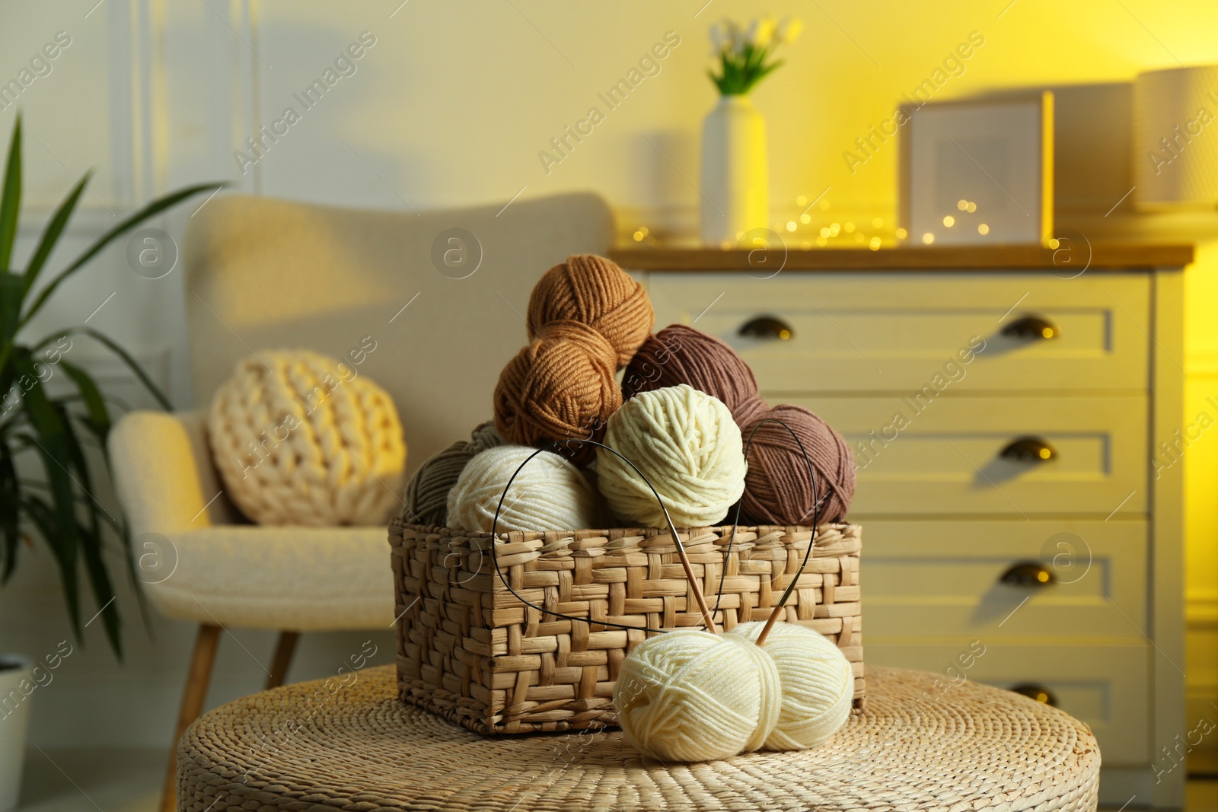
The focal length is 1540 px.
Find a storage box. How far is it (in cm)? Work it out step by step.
Pixel: (597, 587)
Edges: (400, 638), (856, 572)
Size in the image = sqrt((856 - 400)**2 + (638 - 572)**2) = 461 px
Real size ~ 30.2 cm
Depth = focal length * real size / size in the image = 1540 * 30.2 / 461 = 100.9 cm
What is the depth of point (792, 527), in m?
1.05
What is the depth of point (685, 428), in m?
1.00
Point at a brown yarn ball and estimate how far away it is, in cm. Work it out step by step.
Pixel: (559, 391)
Edges: (530, 444), (592, 328)
Size in the image = sqrt((592 - 530)**2 + (444 - 328)**2) = 132 px
Real size ~ 9.1 cm
Depth = focal length * real size / size in the image = 1540 * 9.1 / 132 = 106.2 cm
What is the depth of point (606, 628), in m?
1.00
